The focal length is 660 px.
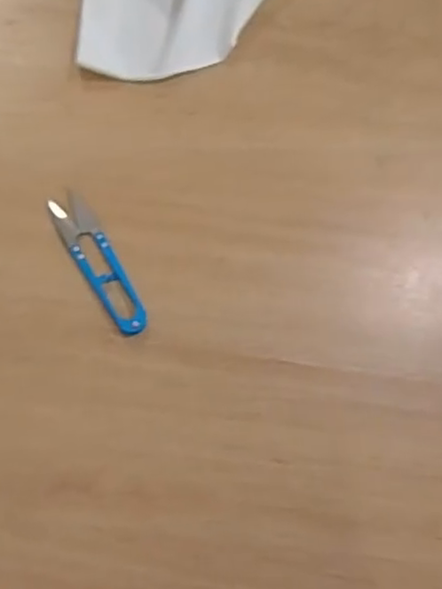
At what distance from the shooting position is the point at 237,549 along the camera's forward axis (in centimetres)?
44.6

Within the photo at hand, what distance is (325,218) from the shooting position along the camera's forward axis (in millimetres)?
506

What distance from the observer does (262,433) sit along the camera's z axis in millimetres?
467

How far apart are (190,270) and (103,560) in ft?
0.69

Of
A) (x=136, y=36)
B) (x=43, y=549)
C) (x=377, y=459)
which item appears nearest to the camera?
(x=43, y=549)

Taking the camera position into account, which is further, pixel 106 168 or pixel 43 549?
pixel 106 168

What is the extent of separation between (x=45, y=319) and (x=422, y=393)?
0.28 meters

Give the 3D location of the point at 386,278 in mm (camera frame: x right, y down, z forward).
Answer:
(123, -11, 505)

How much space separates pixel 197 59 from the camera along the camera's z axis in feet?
1.73

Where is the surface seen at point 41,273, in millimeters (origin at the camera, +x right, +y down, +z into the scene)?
(-132, -15, 472)

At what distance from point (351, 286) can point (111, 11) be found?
28.6 cm

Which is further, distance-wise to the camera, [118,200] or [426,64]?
[426,64]

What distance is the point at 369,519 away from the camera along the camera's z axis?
0.46 metres

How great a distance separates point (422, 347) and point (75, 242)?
0.27 meters

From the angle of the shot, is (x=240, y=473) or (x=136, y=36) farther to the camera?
(x=136, y=36)

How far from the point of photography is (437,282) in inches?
20.02

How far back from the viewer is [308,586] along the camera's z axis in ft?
1.47

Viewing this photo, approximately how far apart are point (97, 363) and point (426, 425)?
0.24 metres

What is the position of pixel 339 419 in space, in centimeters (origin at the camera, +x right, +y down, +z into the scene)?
(8.5, 9.1, 47.7)

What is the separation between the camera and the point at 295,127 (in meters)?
0.52

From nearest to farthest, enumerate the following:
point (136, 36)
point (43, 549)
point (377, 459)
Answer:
point (43, 549) < point (377, 459) < point (136, 36)

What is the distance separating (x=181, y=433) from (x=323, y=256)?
0.17 meters

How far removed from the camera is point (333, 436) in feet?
1.56
